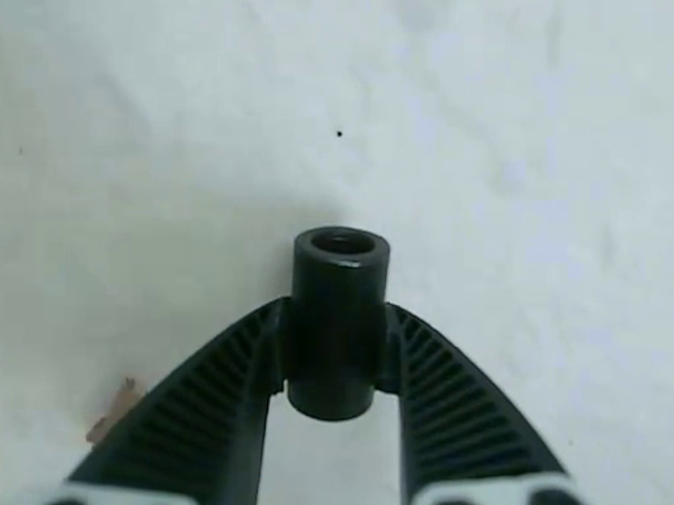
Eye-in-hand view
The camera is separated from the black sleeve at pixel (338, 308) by 11.3 cm.
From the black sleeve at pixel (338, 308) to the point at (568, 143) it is 5.8 cm.
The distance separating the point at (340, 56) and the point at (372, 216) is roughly 3.3 cm.
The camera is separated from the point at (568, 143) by 12.0 cm.
